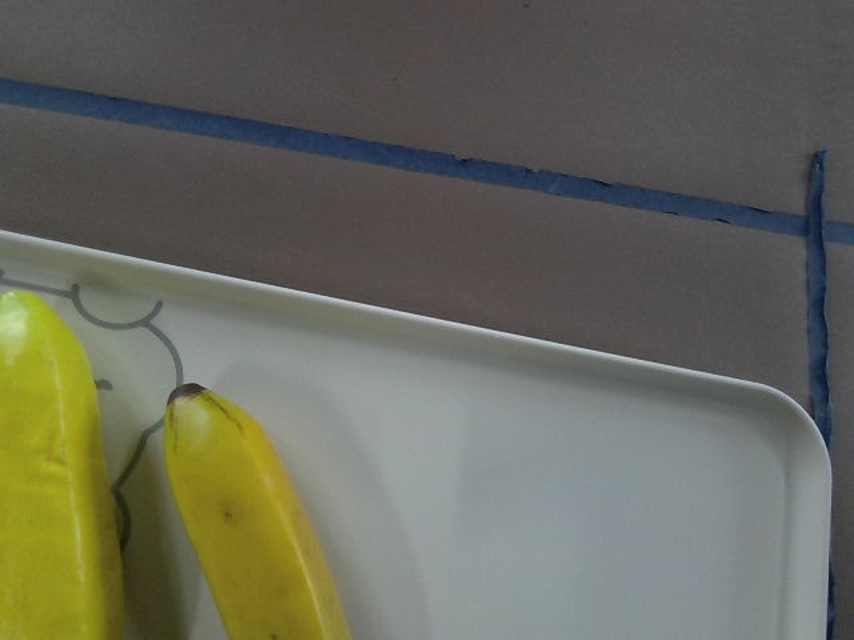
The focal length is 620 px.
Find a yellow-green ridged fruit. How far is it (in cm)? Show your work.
Position in the image: (247, 526)
Endpoints: (191, 542), (298, 499)
Span in pixels = √((298 - 191)² + (542 - 499)²) = 115 px
Actual span ≈ 3.4 cm
Depth = focal length × actual span / span in pixels = 620 × 3.4 / 115 = 18.3 cm
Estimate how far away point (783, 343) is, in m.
0.27
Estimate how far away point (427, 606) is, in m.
0.22
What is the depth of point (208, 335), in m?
0.23
